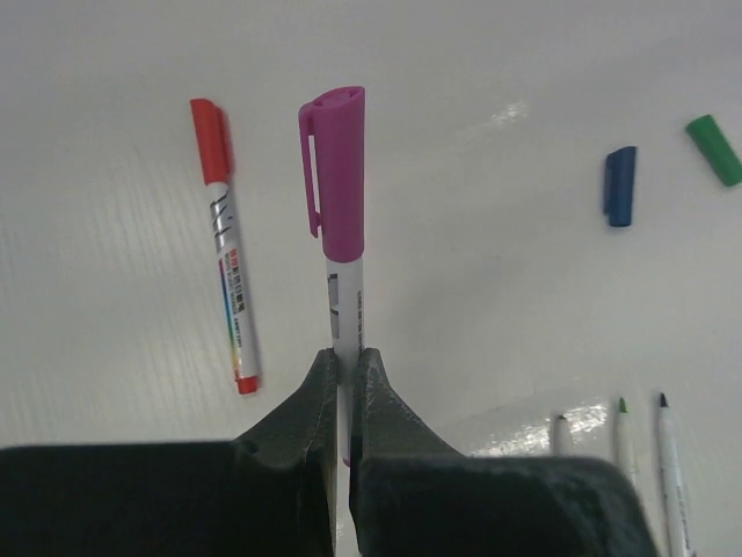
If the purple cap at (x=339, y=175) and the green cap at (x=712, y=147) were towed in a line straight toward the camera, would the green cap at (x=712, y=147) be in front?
no
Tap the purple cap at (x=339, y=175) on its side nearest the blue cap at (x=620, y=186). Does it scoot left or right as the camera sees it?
left
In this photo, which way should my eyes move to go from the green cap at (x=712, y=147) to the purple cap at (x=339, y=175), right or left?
left
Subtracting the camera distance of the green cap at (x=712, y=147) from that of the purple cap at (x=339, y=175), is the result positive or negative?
negative
